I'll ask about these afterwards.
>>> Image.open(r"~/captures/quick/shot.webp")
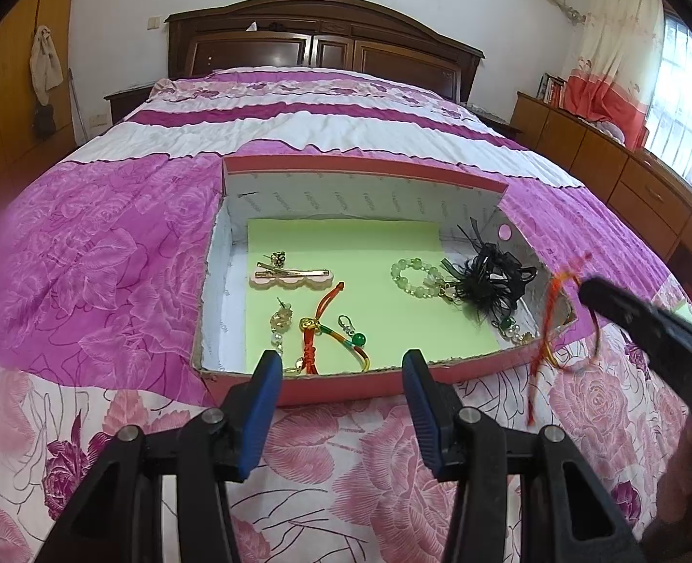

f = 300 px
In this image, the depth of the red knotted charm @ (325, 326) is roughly 20.6 cm.
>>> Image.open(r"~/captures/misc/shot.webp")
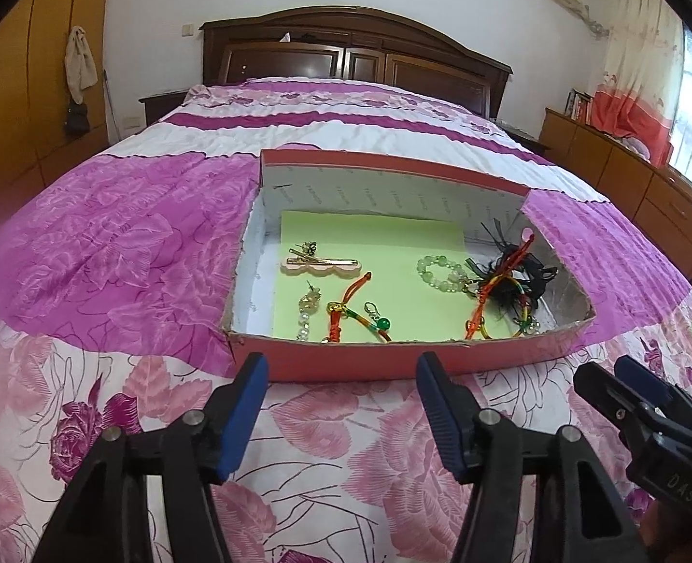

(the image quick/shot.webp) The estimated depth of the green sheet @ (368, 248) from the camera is 27.8 cm.
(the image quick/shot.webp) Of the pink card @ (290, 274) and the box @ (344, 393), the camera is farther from the pink card.
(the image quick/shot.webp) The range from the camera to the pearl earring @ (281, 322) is 20.5 cm.
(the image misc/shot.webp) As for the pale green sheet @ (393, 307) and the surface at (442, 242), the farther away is the surface at (442, 242).
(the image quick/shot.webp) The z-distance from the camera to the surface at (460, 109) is 127.1 cm.
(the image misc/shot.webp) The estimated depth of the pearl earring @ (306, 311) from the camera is 21.2 cm.
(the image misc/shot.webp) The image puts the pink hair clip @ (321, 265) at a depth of 24.3 cm.
